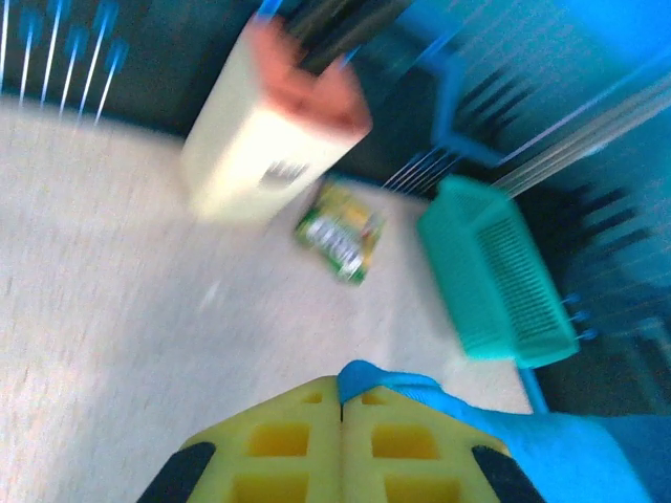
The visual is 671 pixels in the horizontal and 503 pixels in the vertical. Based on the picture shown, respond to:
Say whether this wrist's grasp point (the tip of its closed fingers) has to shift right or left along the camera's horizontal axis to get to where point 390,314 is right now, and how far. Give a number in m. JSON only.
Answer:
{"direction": "right", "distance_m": 0.086}

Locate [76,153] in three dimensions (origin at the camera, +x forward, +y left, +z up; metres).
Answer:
(0.446, 0.286, 0.108)

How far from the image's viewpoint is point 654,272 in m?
0.70

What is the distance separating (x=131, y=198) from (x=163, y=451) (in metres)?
0.27

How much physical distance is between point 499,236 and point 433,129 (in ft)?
1.09

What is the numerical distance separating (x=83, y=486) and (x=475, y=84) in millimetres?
668

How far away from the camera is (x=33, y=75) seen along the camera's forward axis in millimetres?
427

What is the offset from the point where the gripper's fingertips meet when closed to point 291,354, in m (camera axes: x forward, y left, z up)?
(0.408, 0.055, -0.093)

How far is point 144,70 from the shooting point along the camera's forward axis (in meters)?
0.46

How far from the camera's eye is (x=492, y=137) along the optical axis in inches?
29.53

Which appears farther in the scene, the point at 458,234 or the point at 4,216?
the point at 458,234

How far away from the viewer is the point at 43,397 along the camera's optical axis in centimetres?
33.3

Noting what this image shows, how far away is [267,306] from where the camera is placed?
1.678 ft

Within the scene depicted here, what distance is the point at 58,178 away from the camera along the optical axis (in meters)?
0.42

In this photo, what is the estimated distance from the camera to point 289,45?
1.362 ft

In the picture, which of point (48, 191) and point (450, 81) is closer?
point (48, 191)

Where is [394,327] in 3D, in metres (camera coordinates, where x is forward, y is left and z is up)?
(0.638, -0.092, -0.119)

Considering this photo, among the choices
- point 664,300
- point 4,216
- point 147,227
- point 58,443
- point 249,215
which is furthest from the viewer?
point 664,300

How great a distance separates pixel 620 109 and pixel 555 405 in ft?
1.90

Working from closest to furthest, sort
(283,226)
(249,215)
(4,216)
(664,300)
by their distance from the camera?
(4,216)
(249,215)
(283,226)
(664,300)

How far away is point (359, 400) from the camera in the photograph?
7.7cm

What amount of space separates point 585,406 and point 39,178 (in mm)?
934

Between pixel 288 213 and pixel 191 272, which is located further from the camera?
pixel 288 213

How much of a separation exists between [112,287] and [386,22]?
37.2 cm

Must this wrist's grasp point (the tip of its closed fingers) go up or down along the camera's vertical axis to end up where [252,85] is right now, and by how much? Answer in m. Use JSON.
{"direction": "up", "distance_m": 0.191}

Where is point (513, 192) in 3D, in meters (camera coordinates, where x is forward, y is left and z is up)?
(0.902, -0.394, 0.130)

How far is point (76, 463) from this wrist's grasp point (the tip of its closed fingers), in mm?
345
